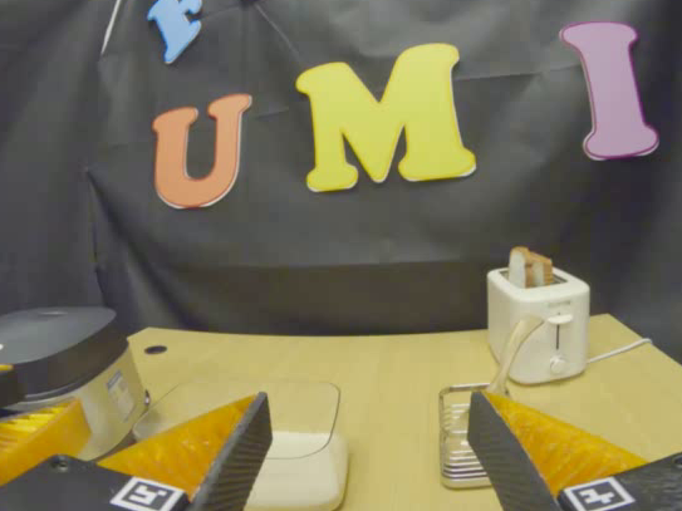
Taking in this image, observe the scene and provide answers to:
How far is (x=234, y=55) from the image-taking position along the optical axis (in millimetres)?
959

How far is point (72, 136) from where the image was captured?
3.472ft

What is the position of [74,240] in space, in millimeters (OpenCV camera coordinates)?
(-827, -50, 1091)

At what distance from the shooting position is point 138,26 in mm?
1057

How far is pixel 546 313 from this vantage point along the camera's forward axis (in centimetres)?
52.1

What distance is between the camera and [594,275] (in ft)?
2.35

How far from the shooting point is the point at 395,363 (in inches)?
28.45

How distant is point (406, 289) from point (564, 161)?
0.43m

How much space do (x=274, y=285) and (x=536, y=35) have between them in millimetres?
846

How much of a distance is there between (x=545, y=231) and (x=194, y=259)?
815 mm

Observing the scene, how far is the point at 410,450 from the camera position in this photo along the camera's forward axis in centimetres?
44.1

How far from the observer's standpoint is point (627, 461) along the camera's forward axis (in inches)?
2.95

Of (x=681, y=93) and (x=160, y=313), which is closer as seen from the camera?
(x=681, y=93)

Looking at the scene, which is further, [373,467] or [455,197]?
[455,197]

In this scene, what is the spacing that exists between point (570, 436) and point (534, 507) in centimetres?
3.4

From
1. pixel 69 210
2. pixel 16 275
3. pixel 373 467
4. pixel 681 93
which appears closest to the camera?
pixel 373 467

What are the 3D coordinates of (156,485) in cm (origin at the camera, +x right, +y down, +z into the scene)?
(-4.1, 5.7, 7.0)

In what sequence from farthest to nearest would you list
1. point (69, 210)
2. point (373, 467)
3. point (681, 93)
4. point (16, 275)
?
point (69, 210) → point (16, 275) → point (681, 93) → point (373, 467)

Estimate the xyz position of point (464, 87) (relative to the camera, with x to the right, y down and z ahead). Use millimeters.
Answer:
(242, -381, 737)

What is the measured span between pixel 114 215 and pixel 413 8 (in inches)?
40.22

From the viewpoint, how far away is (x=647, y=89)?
58.2cm

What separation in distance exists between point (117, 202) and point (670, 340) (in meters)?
1.45

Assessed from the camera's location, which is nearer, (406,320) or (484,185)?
(484,185)
